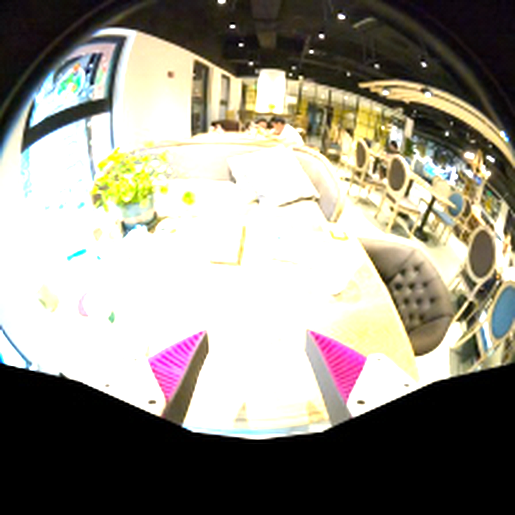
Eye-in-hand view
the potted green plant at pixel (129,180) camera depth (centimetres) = 46.0
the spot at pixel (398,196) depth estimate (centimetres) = 180.6
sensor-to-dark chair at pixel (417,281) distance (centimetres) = 67.9
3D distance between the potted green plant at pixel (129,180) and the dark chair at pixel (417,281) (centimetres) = 115.1
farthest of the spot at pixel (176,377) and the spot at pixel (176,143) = spot at pixel (176,143)
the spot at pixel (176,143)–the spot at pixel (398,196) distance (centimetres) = 233.4
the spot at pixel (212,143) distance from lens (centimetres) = 134.2
